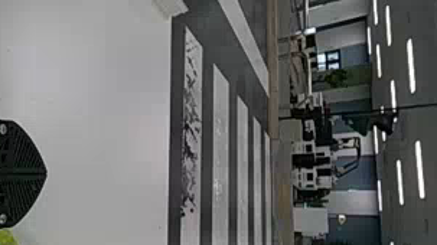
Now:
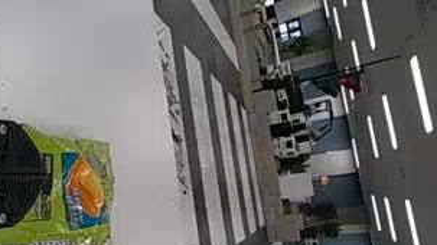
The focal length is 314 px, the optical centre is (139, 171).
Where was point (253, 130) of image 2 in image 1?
[274, 157]
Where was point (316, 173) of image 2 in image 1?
[334, 210]
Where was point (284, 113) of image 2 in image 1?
[310, 144]
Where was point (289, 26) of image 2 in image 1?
[327, 57]
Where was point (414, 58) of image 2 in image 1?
out of view
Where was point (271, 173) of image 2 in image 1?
[287, 203]
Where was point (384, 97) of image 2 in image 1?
[417, 143]
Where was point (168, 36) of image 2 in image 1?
[199, 54]
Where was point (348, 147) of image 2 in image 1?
[372, 188]
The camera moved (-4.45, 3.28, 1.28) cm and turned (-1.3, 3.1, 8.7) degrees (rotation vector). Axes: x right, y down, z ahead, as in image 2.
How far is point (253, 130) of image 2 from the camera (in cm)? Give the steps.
Same point in image 1: (274, 157)
Lens distortion: small
With the camera's turn undone = (274, 157) rotated by (1.3, -3.1, -8.7) degrees = (251, 132)
Shift in x = 251 − 253 = -2 px, too small to triangulate
Depth by eye ≈ 645.2 cm
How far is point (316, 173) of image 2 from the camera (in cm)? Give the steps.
Same point in image 1: (334, 210)
Lens distortion: small
With the camera's turn undone = (334, 210) rotated by (1.3, -3.1, -8.7) degrees = (314, 174)
Shift in x = 314 − 316 = -2 px, too small to triangulate
Depth by eye ≈ 1250.2 cm
